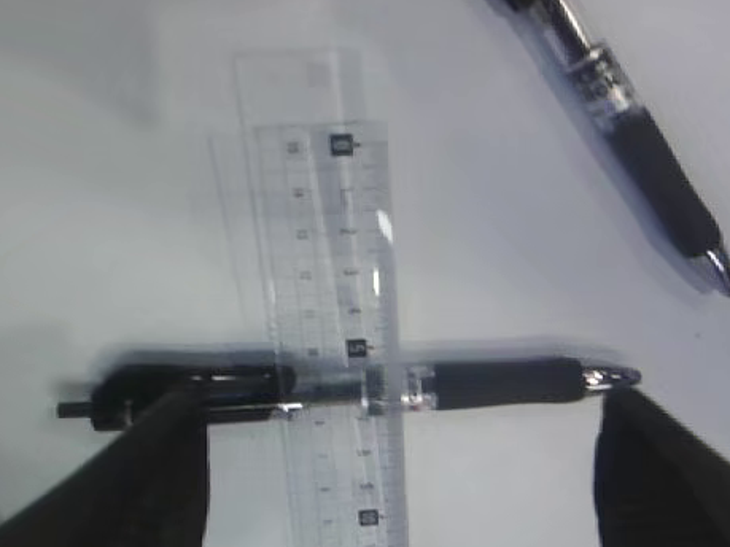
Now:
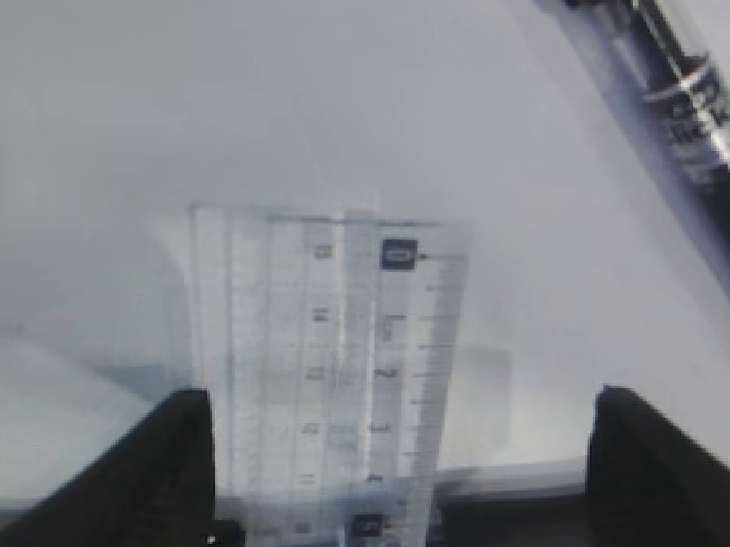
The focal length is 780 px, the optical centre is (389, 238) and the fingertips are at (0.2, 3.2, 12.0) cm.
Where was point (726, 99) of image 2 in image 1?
[616, 70]
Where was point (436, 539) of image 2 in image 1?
[430, 386]
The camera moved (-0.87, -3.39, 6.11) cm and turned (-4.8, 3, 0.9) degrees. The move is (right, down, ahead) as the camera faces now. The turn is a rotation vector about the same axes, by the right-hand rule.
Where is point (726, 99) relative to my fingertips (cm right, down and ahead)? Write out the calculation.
Match in image 1: (616, 70)
Lens distortion: small
Without the rotation = (616, 70) rotated by (4.8, -3, -0.9) degrees = (574, 0)
Parallax in x = 574 − 726 = -152 px
Pixels from centre = 574 − 389 = 185 px
Depth = (focal length × move right − pixels from centre × move ahead) / parallax = (780 × (-0.87) − 185 × 6.11) / (-152) = (-678.6 − 1130.35) / (-152) = -1808.95 / (-152) = 11.9 cm
Right of the camera = (x − centre x) × depth / focal length = (726 − 389) × 11.9 / 780 = 5.1 cm
Down from the camera = (y − centre y) × depth / focal length = (99 − 238) × 11.9 / 780 = -2.1 cm
Offset = (right, down, depth) − fingertips = (5.1, -2.1, 11.9) − (0.2, 3.2, 12.0) = (4.9, -5.3, -0.1) cm
Between the fingers? no
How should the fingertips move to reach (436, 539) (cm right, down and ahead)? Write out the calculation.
Match in image 1: (430, 386)
Lens distortion: small
Without the rotation = (430, 386) rotated by (4.8, -3, -0.9) degrees = (391, 319)
Parallax in y = 319 − 539 = -220 px
Pixels from centre = 319 − 238 = 81 px
Depth = (focal length × move down − pixels from centre × move ahead) / parallax = (780 × (-3.39) − 81 × 6.11) / (-220) = (-2644.2 − 494.91) / (-220) = -3139.11 / (-220) = 14.3 cm
Right of the camera = (x − centre x) × depth / focal length = (436 − 389) × 14.3 / 780 = 0.9 cm
Down from the camera = (y − centre y) × depth / focal length = (539 − 238) × 14.3 / 780 = 5.5 cm
Offset = (right, down, depth) − fingertips = (0.9, 5.5, 14.3) − (0.2, 3.2, 12.0) = (0.7, 2.3, 2.3) cm
Between the fingers? no
